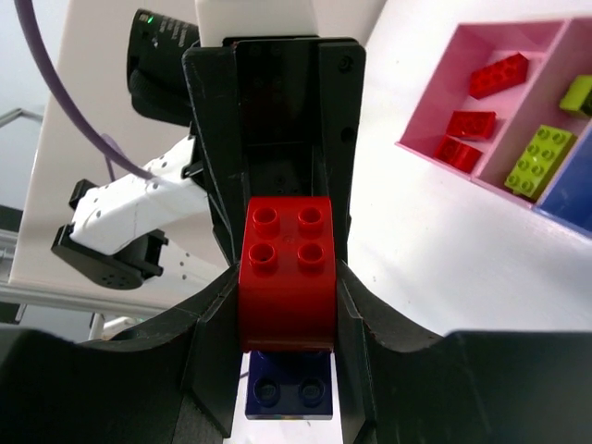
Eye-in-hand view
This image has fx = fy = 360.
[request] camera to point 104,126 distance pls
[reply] 28.8 inches
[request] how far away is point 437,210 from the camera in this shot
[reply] 19.5 inches
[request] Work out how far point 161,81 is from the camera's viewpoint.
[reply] 9.2 inches
